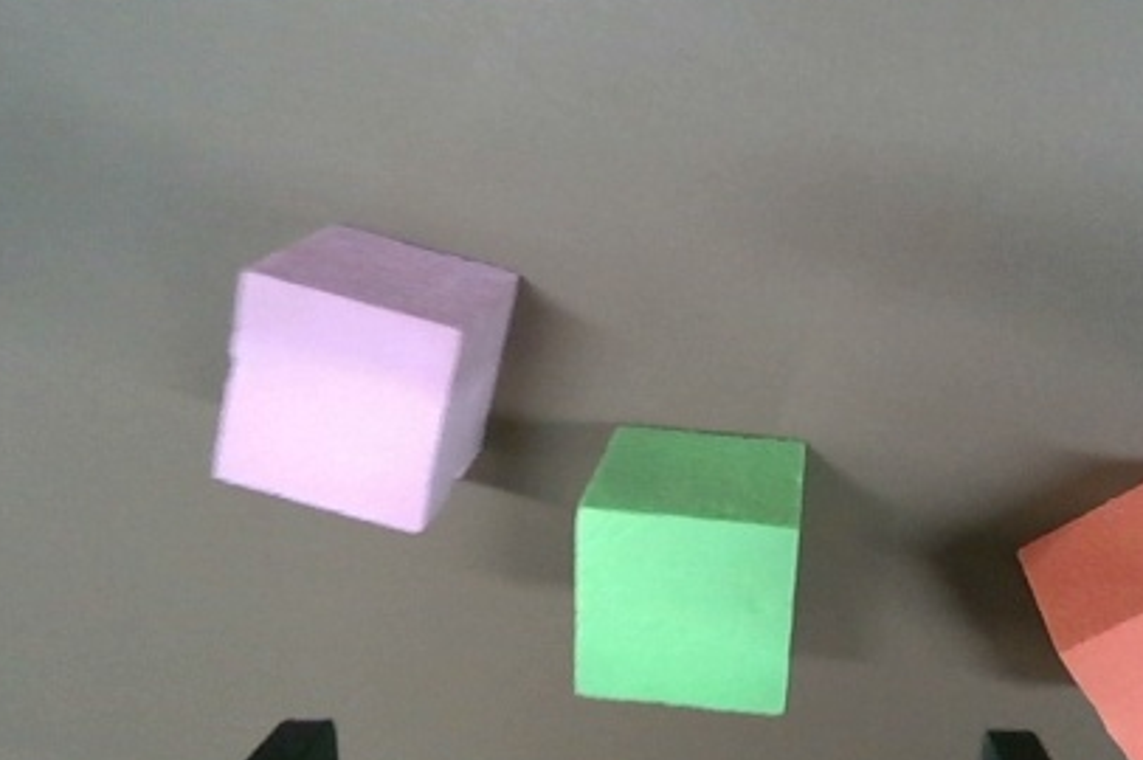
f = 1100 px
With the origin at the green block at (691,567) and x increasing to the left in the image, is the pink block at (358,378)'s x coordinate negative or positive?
positive
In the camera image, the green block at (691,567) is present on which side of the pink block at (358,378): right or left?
right
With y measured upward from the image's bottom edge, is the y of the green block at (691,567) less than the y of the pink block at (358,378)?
yes
